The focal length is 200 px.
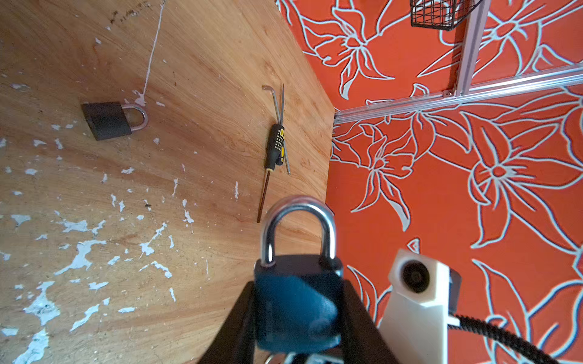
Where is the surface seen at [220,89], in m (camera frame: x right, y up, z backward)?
(-0.122, 0.130, -0.330)

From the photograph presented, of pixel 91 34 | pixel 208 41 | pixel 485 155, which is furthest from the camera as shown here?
pixel 485 155

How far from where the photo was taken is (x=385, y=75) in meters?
0.639

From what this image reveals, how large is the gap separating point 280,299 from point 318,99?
63.8cm

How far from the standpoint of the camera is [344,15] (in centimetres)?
49.7

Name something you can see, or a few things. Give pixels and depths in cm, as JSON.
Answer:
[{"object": "blue padlock", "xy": [296, 308], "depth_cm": 8.0}, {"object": "hex key", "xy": [274, 101], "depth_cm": 45.1}, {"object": "black-and-yellow screwdriver", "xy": [275, 145], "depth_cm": 41.5}]

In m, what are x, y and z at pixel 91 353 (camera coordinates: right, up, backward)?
(-0.194, -0.158, -0.194)

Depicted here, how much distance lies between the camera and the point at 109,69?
0.212m

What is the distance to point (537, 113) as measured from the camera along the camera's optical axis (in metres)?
0.538

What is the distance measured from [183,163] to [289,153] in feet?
0.859

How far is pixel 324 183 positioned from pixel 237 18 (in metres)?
0.463

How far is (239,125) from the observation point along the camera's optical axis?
36.2cm

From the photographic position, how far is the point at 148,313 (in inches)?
9.20

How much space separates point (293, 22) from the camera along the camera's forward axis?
20.90 inches

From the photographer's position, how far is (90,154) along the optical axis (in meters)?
0.197

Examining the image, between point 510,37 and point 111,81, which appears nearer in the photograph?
point 111,81

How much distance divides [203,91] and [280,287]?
11.97 inches
